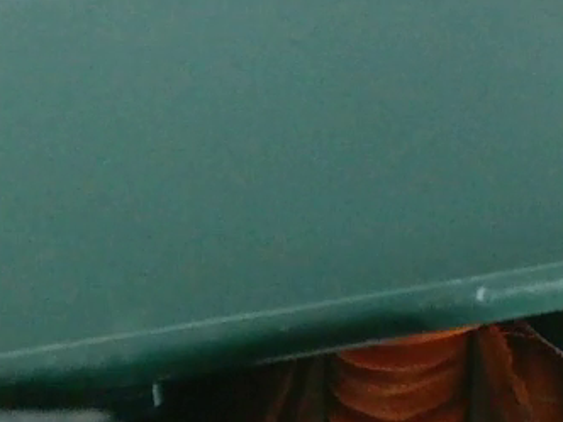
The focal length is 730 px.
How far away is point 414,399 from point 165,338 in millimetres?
53

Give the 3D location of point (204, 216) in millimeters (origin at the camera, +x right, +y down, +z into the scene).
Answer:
(-8, 0, 79)

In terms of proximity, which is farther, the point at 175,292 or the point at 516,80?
the point at 516,80

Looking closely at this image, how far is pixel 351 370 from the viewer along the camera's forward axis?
10.2cm

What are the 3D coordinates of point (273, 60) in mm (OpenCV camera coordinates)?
(-1, -21, 104)

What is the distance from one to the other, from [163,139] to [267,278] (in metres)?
0.027

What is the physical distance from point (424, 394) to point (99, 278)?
0.179 feet

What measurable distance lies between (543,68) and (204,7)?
0.054 metres

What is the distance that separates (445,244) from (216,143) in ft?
0.102

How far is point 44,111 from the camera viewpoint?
0.096 meters

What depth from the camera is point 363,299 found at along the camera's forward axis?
0.067m

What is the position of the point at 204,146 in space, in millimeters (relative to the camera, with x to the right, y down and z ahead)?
(-9, -8, 88)

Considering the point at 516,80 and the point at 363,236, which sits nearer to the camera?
the point at 363,236

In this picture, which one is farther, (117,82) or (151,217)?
(117,82)

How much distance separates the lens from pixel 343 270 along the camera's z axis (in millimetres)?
71

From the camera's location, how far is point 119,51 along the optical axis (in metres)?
0.107

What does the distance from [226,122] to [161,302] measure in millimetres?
29

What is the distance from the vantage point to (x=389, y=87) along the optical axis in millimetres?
96

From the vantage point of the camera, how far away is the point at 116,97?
0.319 feet

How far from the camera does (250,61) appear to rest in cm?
10.4

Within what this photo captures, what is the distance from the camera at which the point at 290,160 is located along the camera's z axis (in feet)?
0.278
